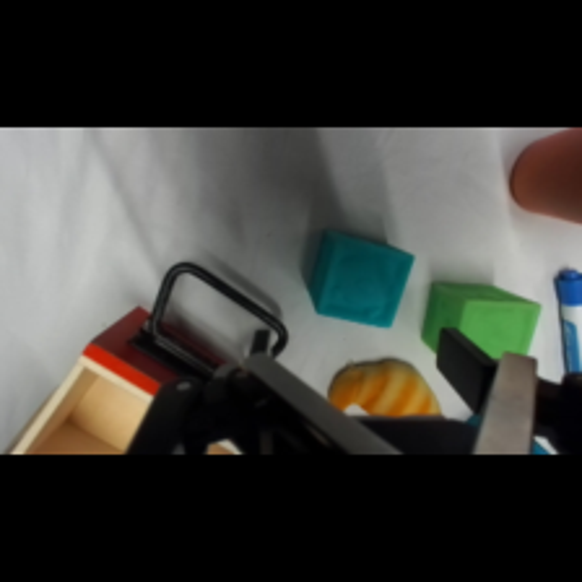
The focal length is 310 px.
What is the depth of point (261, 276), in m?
0.263
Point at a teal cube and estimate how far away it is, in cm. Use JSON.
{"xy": [359, 276], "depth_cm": 21.7}
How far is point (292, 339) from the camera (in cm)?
28.0
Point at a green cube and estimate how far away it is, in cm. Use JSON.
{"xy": [479, 318], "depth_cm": 23.4}
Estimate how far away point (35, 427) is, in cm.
18.7
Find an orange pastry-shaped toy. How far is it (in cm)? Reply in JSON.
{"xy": [378, 388], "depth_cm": 27.4}
